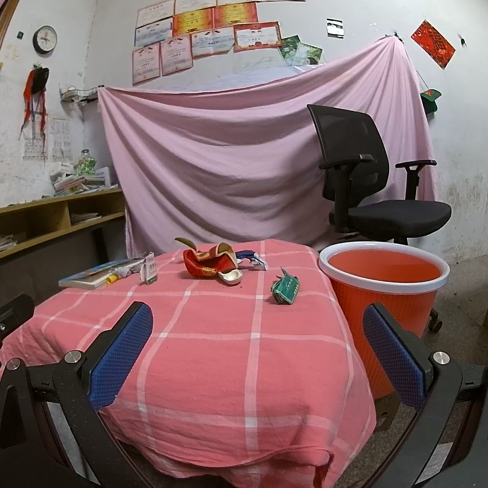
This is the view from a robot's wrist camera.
How far back from the lens is the small folded carton at column 149, row 271?
A: 1301 mm B: 742 mm C: 423 mm
C
Is the black office chair at column 372, row 187 or the green crumpled packet at column 285, row 288 the nearer one?
A: the black office chair B: the green crumpled packet
B
Please work out how wide the green crumpled packet at column 285, row 288 is.
A: 19 mm B: 36 mm C: 67 mm
B
The crumpled red wrapper at column 211, row 264 — depth?
A: 209 mm B: 410 mm C: 805 mm
B
Estimate the distance from the camera to the book at column 95, row 275.
A: 467 mm B: 701 mm
A
